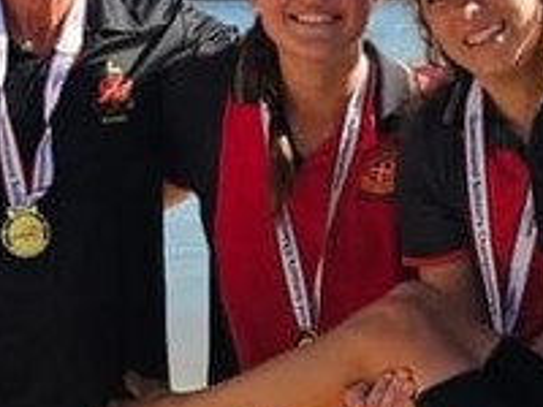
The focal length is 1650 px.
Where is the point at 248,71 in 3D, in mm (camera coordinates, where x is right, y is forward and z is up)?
(-50, 3773, 297)

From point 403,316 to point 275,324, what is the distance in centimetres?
48

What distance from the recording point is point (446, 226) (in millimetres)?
3502

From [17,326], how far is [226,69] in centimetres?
76

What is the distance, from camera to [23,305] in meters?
3.84

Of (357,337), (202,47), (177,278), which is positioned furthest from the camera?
(177,278)

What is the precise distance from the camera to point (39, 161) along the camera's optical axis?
382cm

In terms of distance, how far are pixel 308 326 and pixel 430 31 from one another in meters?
0.72

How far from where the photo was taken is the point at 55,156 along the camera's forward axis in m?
3.84

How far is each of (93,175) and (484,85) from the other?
0.94m

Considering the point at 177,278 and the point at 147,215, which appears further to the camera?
the point at 177,278

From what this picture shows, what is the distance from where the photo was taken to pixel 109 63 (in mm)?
3930

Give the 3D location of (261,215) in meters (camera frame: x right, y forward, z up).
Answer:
(-0.02, 3.74, -0.03)

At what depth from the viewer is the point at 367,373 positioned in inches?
134

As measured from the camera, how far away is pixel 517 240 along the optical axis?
342 cm

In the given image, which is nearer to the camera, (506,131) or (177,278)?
(506,131)

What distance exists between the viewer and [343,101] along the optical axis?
380 cm

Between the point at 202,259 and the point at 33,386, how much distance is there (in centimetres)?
1217

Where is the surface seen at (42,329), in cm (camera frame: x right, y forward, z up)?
(-52, 385, -29)

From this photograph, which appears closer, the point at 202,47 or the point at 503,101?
the point at 503,101

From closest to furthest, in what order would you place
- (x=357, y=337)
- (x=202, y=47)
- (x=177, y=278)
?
(x=357, y=337)
(x=202, y=47)
(x=177, y=278)

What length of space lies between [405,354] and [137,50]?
3.64ft

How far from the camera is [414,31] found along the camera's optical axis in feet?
12.7
